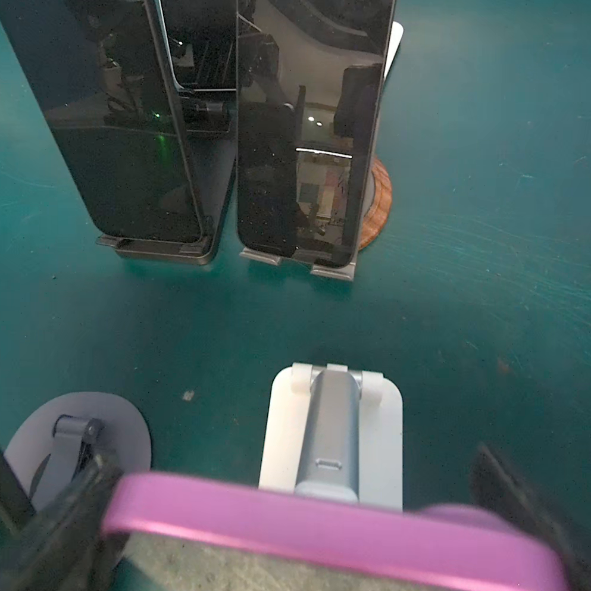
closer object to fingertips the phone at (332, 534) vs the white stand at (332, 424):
phone
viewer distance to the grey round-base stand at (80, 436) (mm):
203
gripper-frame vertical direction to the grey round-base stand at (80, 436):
down
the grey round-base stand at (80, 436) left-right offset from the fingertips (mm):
104 left
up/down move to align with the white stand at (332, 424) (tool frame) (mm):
46 down
